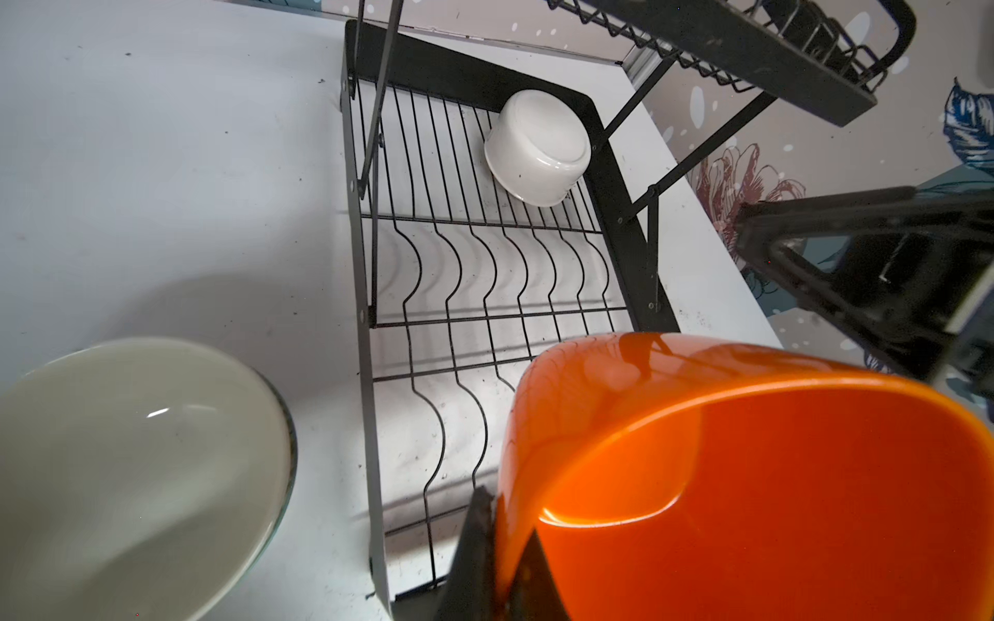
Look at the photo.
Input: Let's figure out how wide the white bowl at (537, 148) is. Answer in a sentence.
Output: Width-wise, the white bowl at (537, 148) comes in at 3.9 in.
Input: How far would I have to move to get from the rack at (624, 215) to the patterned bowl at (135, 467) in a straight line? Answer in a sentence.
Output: From the rack to the patterned bowl at (135, 467) it is 16.4 in.
